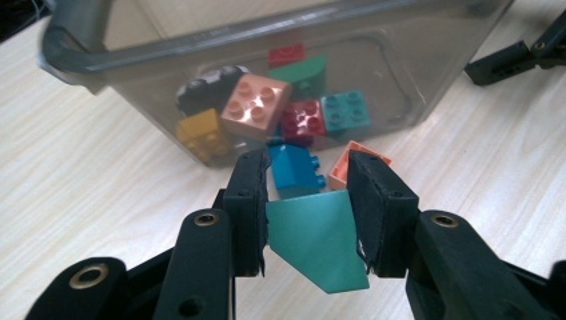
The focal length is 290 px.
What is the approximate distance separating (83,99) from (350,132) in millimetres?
271

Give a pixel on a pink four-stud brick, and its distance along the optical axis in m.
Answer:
(256, 104), 0.163 m

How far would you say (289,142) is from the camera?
0.207 m

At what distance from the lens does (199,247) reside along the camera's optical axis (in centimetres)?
6.2

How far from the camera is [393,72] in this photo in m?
0.159

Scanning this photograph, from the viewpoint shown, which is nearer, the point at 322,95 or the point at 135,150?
the point at 322,95

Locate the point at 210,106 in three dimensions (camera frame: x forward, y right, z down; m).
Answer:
(0.157, -0.039, -0.030)

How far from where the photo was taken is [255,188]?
0.271 feet

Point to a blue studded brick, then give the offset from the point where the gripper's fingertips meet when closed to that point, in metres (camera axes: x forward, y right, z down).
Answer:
(294,171), offset (0.078, -0.002, 0.000)

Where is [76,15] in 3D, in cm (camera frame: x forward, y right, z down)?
(14.3, -10.3, -7.2)

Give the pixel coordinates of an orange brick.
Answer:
[343, 167]

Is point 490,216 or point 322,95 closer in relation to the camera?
point 322,95

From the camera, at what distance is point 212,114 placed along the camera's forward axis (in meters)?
0.164

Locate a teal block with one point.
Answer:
(319,242)

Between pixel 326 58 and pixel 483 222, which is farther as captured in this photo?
pixel 483 222

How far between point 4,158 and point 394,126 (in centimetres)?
35.0

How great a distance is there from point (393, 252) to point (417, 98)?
0.461ft

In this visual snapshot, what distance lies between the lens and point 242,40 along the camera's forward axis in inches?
4.39

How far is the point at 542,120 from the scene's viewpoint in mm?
218

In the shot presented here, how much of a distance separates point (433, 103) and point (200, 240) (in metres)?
0.191

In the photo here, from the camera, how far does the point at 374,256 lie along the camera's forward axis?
81 millimetres
